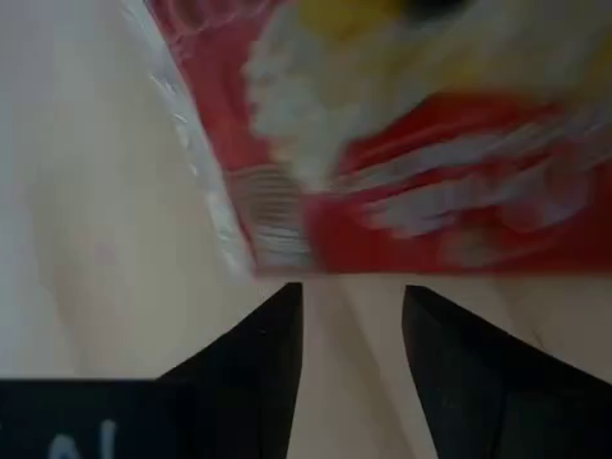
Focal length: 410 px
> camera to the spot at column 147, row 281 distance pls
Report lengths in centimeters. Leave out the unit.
17.5
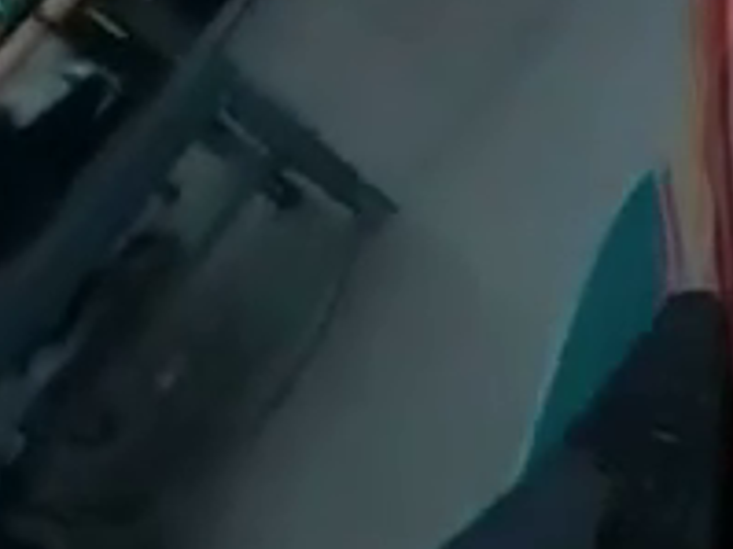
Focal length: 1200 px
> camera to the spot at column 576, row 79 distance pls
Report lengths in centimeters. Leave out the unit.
251.0
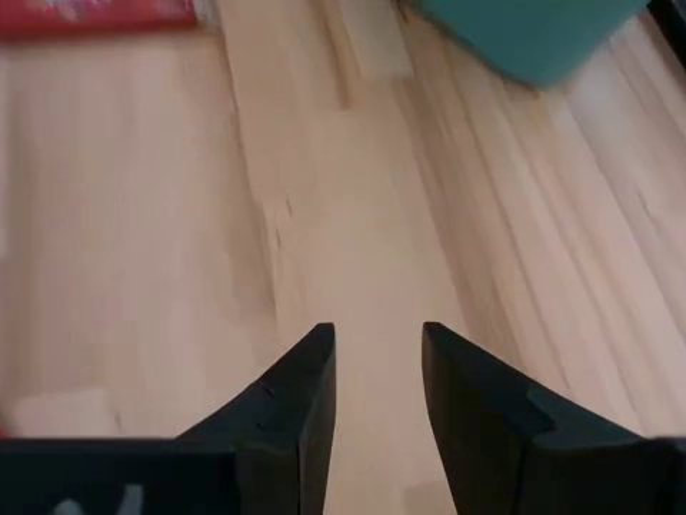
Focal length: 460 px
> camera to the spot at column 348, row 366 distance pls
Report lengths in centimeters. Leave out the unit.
25.7
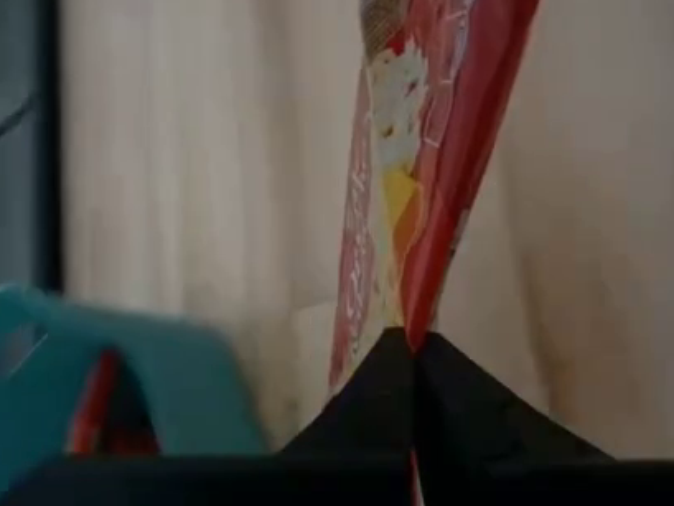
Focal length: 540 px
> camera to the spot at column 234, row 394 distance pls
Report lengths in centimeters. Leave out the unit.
30.9
